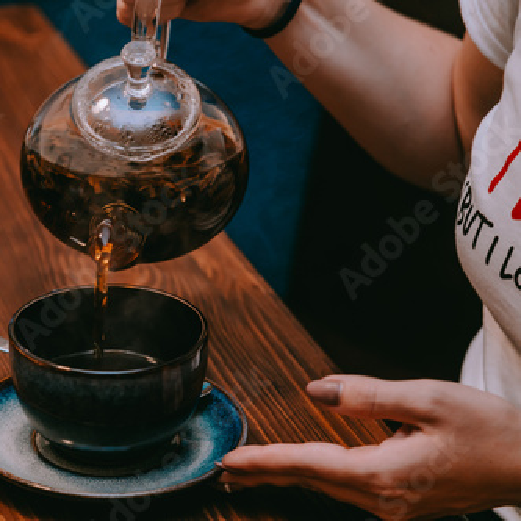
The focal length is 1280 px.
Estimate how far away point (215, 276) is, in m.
0.957
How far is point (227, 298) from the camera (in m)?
0.927
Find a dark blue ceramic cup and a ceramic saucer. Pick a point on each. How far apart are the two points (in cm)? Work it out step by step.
Dark blue ceramic cup: at (110, 382), depth ≈ 66.4 cm
Ceramic saucer: at (32, 471), depth ≈ 70.7 cm
Difference in the image plane ≈ 6.9 cm
Depth difference = 70.7 - 66.4 = 4.3 cm
Distance = √(difference in the image plane² + depth difference²) = √(6.9² + 4.3²) = 8.1 cm
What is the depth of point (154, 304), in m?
0.756
